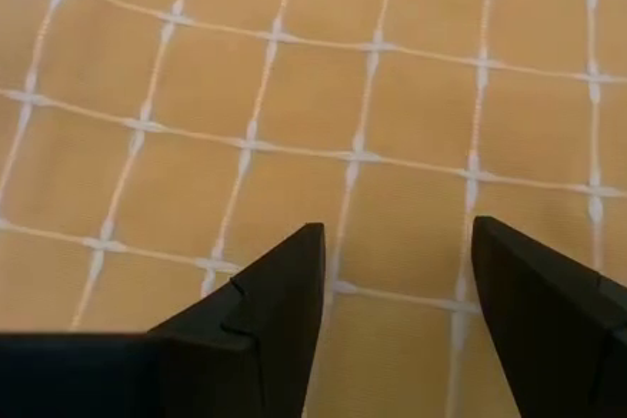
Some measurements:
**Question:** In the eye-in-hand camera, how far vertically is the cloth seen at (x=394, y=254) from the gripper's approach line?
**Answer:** Down 0.5 inches.

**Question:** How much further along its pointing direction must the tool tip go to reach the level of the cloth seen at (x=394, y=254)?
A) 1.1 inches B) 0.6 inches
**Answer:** B

